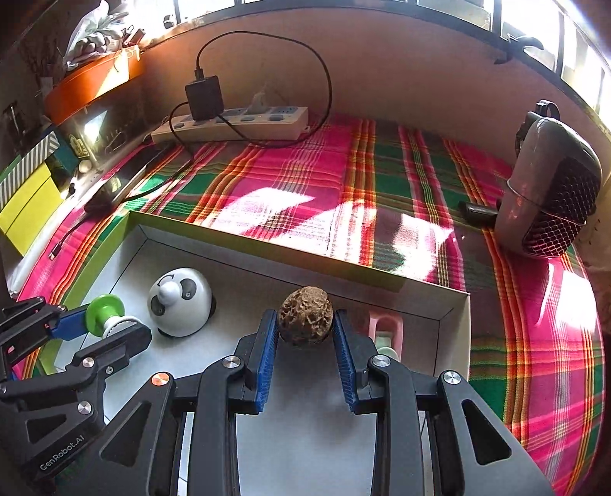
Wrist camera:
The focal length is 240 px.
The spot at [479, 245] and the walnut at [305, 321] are one hundred seventy-one millimetres apart.
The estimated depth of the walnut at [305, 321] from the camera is one hundred millimetres.
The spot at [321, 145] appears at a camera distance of two hundred seventy millimetres.
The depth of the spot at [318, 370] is one hundred fourteen millimetres.
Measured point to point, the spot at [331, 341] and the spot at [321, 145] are two hundred twenty-nine millimetres apart.
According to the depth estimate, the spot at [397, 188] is two hundred fifteen millimetres from the camera.
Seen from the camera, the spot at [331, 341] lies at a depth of one hundred twenty-three millimetres.
